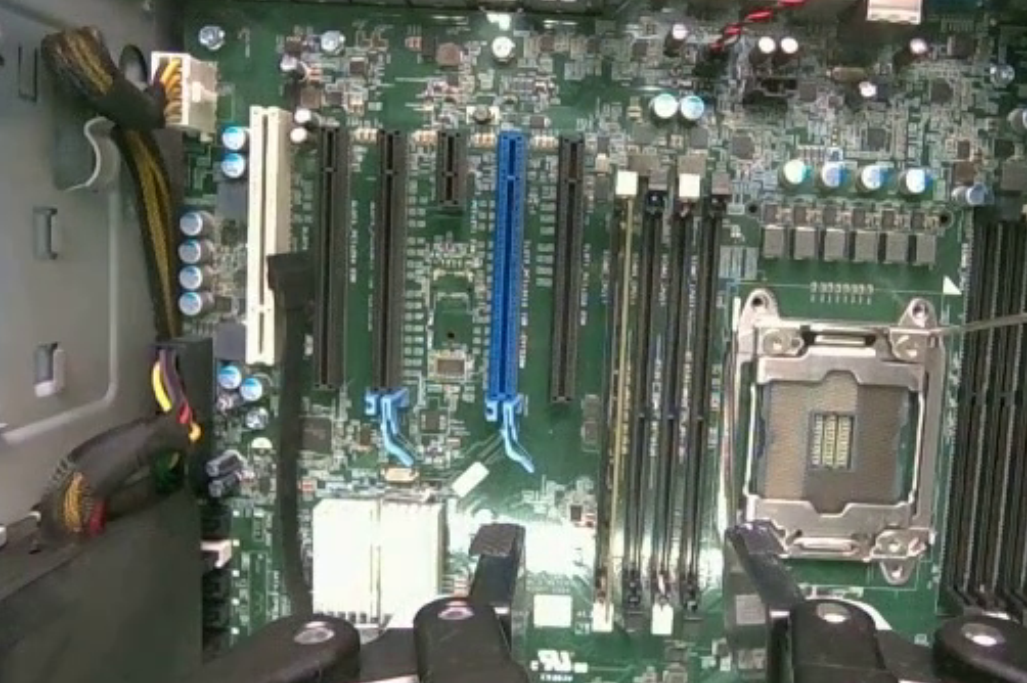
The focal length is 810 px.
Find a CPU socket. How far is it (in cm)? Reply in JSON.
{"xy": [833, 399], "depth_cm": 28.2}
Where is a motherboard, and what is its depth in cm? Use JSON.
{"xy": [633, 250], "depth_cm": 27.9}
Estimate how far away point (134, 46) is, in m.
0.259
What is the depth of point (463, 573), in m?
0.290
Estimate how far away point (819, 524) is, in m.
0.282
